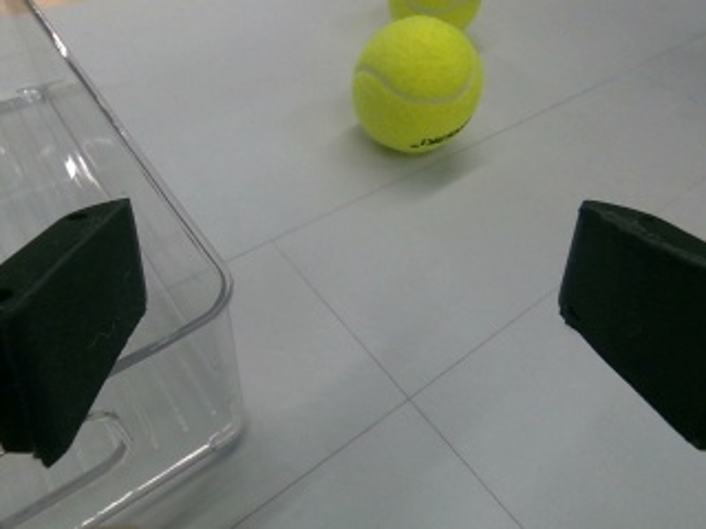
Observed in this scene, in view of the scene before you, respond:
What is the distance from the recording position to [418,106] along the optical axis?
226 millimetres

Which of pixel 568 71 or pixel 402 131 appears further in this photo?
pixel 568 71

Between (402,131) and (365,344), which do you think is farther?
(402,131)

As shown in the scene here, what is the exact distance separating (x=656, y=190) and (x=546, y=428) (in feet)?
0.545

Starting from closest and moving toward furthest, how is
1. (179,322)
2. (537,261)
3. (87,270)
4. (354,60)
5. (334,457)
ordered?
1. (87,270)
2. (334,457)
3. (179,322)
4. (537,261)
5. (354,60)

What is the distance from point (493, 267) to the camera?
0.218 m

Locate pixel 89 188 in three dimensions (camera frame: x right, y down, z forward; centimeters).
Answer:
(-12.7, -3.7, 22.3)

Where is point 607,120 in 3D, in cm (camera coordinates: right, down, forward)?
(15.9, -9.1, 30.9)

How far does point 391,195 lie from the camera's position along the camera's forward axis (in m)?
0.241

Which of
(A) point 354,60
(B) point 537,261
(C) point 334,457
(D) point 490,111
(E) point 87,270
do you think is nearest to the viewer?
(E) point 87,270

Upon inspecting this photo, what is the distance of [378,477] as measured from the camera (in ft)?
0.506

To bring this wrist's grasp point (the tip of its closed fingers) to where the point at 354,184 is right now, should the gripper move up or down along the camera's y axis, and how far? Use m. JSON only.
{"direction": "up", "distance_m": 0.036}

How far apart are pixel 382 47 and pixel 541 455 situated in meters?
0.186

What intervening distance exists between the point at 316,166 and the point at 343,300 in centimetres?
8.6

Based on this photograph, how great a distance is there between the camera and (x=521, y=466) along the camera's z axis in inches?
6.39

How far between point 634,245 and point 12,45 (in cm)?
38.9

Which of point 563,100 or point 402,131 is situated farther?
point 563,100

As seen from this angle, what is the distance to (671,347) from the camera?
2.88 inches

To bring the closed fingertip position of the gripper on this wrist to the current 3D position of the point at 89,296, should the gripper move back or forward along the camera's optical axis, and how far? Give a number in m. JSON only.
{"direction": "back", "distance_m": 0.034}

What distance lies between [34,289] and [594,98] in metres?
0.351

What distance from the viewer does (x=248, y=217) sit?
22.1 centimetres

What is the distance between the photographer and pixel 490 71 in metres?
0.334

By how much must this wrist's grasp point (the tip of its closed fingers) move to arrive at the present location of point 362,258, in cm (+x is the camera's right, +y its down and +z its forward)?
(0.6, 0.2, 10.4)

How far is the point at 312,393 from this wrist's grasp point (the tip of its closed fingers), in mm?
81

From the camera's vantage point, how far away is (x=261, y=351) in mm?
177

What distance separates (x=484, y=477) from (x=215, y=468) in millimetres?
87

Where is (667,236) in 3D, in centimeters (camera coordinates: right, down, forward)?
(4.9, -0.4, 7.7)
